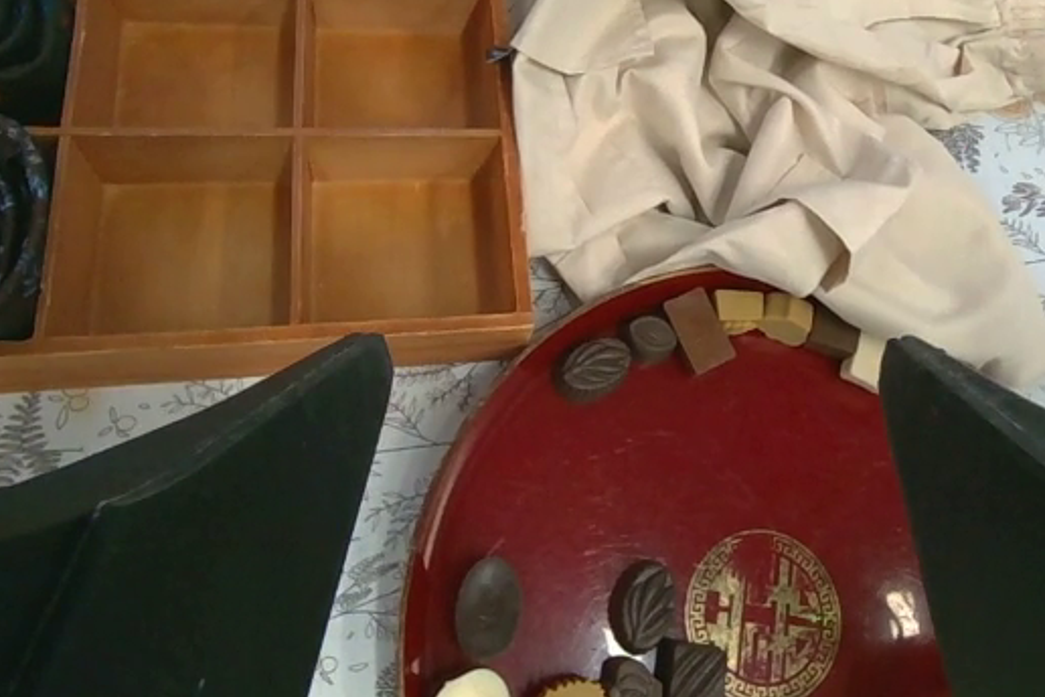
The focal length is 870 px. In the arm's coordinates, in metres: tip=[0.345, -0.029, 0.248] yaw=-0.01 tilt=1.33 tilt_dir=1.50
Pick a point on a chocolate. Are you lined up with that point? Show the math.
Chocolate: at (491, 596)
Going straight down, the gripper lands at: (498, 529)
Error right in the image: about -0.003 m
Error up in the image: about -0.027 m
Image right, in the arm's axes = (cos(yaw), sin(yaw)) = (cos(-0.01), sin(-0.01)) = (1.000, -0.010)
Image up, in the arm's axes = (-sin(yaw), cos(yaw)) = (0.010, 1.000)
Move = error right * image right + error up * image up = -0.003 * (1.000, -0.010) + (-0.027) * (0.010, 1.000) = (-0.003, -0.027) m
Goal = tip + move = (0.345, -0.029) + (-0.003, -0.027) = (0.342, -0.056) m
Length of the move = sqrt((-0.003)^2 + (-0.027)^2) = 0.027 m
Lined up (within 0.02 m)? 0.027 >= 0.02, so no
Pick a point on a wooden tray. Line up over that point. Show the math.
Wooden tray: at (187, 282)
Going straight down, the gripper lands at: (498, 529)
Error right in the image: about -0.137 m
Error up in the image: about 0.093 m
Image right, in the arm's axes = (cos(yaw), sin(yaw)) = (cos(-0.01), sin(-0.01)) = (1.000, -0.010)
Image up, in the arm's axes = (-sin(yaw), cos(yaw)) = (0.010, 1.000)
Move = error right * image right + error up * image up = -0.137 * (1.000, -0.010) + 0.093 * (0.010, 1.000) = (-0.136, 0.094) m
Goal = tip + move = (0.345, -0.029) + (-0.136, 0.094) = (0.209, 0.065) m
Length of the move = sqrt((-0.136)^2 + 0.094^2) = 0.165 m
Lined up before moving (within 0.02 m)? 0.165 >= 0.02, so no
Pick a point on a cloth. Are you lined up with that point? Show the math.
Cloth: at (778, 19)
Going straight down, the gripper lands at: (498, 529)
Error right in the image: about 0.107 m
Error up in the image: about 0.228 m
Image right, in the arm's axes = (cos(yaw), sin(yaw)) = (cos(-0.01), sin(-0.01)) = (1.000, -0.010)
Image up, in the arm's axes = (-sin(yaw), cos(yaw)) = (0.010, 1.000)
Move = error right * image right + error up * image up = 0.107 * (1.000, -0.010) + 0.228 * (0.010, 1.000) = (0.109, 0.227) m
Goal = tip + move = (0.345, -0.029) + (0.109, 0.227) = (0.454, 0.198) m
Length of the move = sqrt(0.109^2 + 0.227^2) = 0.252 m
Lined up (within 0.02 m)? 0.252 >= 0.02, so no
